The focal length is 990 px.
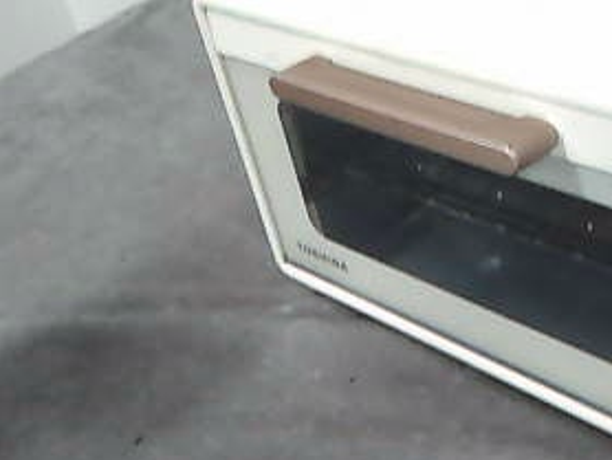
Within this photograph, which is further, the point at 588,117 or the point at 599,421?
the point at 599,421

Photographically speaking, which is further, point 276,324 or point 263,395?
point 276,324

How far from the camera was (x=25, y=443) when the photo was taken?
1.876ft

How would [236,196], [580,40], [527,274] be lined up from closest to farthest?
[580,40]
[527,274]
[236,196]

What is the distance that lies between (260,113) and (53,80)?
459mm

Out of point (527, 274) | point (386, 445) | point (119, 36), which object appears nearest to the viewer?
point (527, 274)

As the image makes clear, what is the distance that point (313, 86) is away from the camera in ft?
1.446

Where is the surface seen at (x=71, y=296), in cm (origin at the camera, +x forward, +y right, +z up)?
(67.7, -15.6, -4.5)

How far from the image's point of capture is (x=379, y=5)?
0.452 meters

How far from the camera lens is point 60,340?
0.642m

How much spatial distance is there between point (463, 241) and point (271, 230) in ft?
0.462

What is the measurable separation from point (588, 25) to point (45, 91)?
0.639m

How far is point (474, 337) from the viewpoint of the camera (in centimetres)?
51.9

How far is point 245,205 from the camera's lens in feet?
2.354

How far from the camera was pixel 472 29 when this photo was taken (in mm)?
414

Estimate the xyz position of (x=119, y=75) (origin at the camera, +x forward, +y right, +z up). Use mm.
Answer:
(924, -166, 137)

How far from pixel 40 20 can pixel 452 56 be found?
4.508ft

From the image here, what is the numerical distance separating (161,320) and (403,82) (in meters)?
0.276

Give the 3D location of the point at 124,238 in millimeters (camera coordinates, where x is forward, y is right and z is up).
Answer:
(717, -128, -7)

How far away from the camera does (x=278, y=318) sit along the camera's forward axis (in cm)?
61.2

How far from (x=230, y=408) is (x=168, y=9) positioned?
0.567 metres

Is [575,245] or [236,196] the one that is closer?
[575,245]

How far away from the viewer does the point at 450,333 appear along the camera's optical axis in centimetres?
53.4
